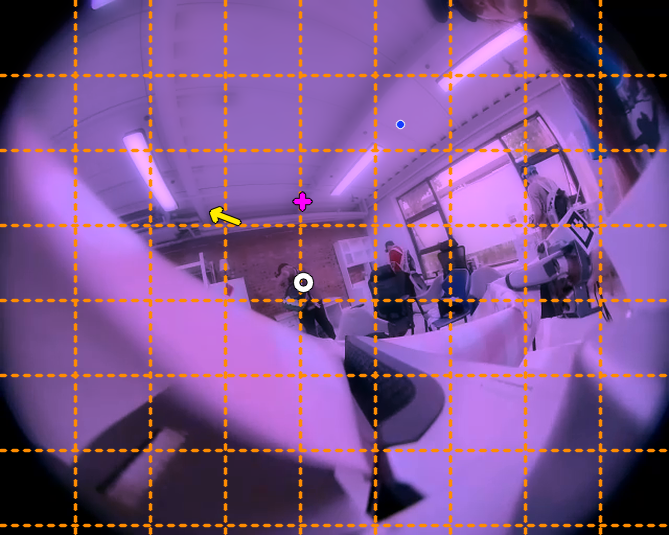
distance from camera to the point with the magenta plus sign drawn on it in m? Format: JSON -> {"result_m": 3.04}
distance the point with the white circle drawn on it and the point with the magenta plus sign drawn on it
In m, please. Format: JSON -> {"result_m": 1.78}
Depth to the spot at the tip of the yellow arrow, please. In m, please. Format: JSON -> {"result_m": 2.33}
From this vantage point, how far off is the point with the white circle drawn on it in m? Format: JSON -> {"result_m": 2.19}
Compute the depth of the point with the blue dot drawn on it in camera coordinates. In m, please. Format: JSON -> {"result_m": 1.69}
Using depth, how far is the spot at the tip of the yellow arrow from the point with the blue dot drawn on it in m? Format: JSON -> {"result_m": 3.34}
